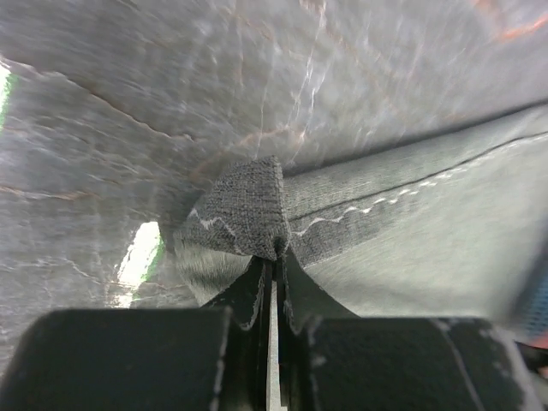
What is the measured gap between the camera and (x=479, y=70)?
0.237 m

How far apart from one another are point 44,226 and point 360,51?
16.6 cm

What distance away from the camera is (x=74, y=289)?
142 mm

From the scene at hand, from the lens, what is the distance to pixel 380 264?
10.49 inches

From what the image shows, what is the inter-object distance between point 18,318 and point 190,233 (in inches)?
2.97

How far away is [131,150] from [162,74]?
3.2 centimetres

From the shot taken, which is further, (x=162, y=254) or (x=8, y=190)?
(x=162, y=254)

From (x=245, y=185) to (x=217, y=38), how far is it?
0.060 meters

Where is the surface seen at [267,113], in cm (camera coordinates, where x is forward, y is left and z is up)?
(15.9, 0.5, 4.4)

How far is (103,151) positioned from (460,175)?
264 millimetres

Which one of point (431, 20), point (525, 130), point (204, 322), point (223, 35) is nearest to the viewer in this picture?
point (204, 322)

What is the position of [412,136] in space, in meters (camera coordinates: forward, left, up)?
(0.226, -0.090, 0.048)

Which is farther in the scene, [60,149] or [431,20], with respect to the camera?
[431,20]

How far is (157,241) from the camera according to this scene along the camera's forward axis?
6.07 inches

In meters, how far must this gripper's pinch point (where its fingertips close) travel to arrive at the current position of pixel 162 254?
0.054

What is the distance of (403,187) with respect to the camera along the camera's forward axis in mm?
237

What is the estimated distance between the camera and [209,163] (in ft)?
0.502

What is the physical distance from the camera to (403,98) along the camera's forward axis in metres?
0.206

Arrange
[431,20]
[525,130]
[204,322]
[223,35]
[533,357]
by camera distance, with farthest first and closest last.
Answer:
[533,357] → [525,130] → [431,20] → [223,35] → [204,322]

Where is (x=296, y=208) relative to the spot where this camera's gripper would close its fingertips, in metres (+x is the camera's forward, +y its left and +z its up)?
(0.040, -0.012, 0.018)

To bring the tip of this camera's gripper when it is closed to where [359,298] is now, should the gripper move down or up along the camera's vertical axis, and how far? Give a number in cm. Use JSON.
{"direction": "down", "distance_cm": 5.4}

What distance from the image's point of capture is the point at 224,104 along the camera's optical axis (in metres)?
0.146

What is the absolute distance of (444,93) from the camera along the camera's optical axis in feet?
0.743

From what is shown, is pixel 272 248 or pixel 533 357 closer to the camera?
pixel 272 248

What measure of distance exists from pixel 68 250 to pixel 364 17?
0.173 meters

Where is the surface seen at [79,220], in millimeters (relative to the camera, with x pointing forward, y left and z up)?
(132, 79, -5)

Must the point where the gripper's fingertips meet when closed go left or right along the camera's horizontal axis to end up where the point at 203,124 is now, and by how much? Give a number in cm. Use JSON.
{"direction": "left", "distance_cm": 3.1}
